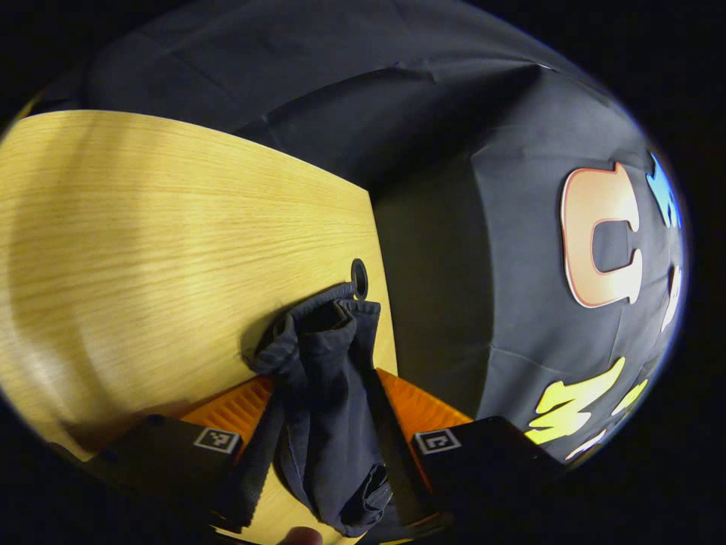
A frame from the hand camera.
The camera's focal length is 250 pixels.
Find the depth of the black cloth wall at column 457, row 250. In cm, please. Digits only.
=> 33.7
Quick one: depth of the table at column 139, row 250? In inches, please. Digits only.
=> 2.9
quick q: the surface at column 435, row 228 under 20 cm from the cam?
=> No
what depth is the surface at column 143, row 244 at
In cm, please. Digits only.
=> 7.6
